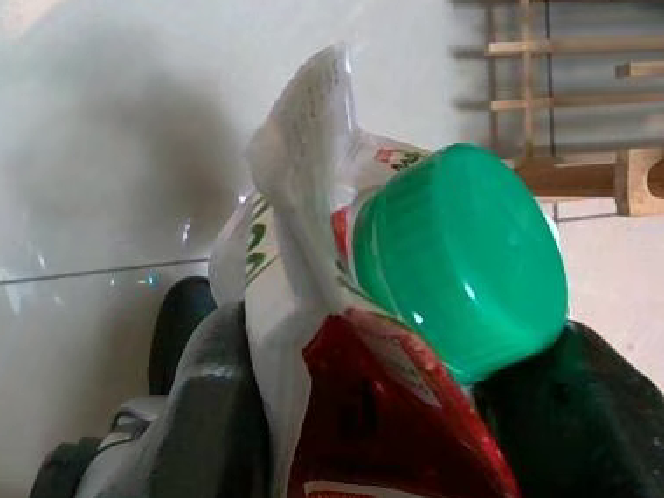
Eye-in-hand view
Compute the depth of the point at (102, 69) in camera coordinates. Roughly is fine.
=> 0.60 m
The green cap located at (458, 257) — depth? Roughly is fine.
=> 0.07 m
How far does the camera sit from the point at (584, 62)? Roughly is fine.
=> 0.65 m
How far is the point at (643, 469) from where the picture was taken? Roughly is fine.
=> 0.06 m
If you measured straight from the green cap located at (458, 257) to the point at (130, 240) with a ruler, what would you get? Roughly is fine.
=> 0.58 m
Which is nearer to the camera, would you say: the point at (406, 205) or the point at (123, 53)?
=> the point at (406, 205)
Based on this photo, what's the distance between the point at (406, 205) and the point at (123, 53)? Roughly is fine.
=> 0.58 m
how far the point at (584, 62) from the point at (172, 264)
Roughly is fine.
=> 0.42 m
